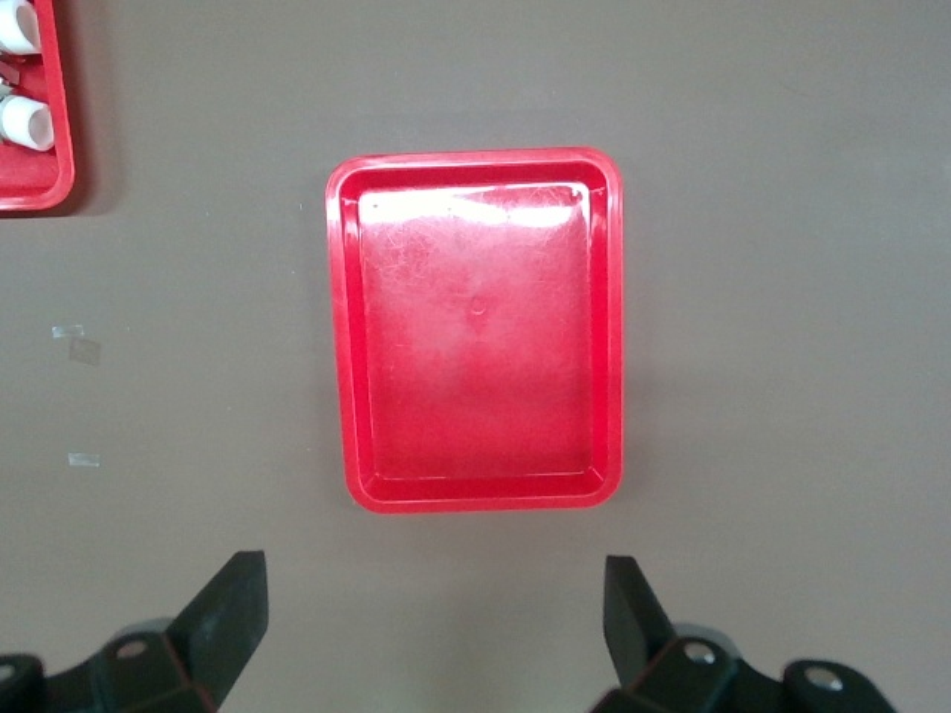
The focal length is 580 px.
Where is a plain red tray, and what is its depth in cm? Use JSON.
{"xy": [345, 342], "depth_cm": 53.2}
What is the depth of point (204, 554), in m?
0.60
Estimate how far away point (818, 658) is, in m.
0.60
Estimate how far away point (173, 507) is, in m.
0.59
